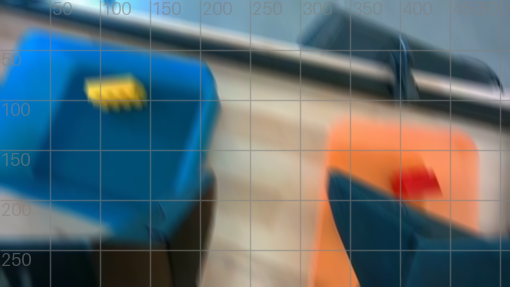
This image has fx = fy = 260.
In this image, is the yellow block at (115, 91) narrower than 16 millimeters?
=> no
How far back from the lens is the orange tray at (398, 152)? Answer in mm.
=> 289 millimeters
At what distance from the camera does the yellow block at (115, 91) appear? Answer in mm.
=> 321 millimeters
